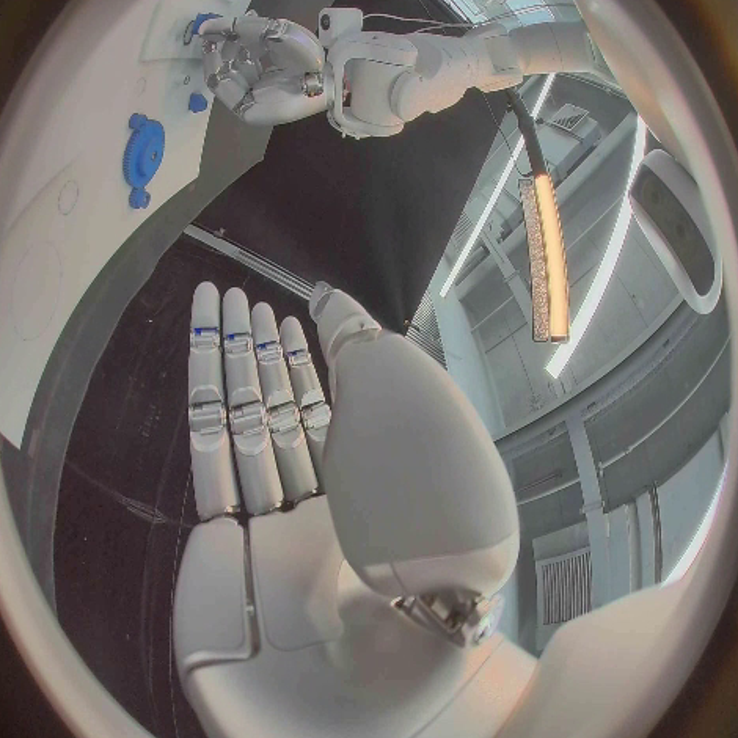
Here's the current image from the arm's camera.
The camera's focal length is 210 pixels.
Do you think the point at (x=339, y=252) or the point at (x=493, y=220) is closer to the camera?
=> The point at (x=339, y=252)
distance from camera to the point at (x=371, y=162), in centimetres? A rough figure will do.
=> Approximately 77cm
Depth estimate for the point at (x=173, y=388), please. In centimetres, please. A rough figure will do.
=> Approximately 52cm
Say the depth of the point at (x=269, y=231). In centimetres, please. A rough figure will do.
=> Approximately 89cm
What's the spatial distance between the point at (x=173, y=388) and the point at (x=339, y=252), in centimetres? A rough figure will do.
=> Approximately 90cm
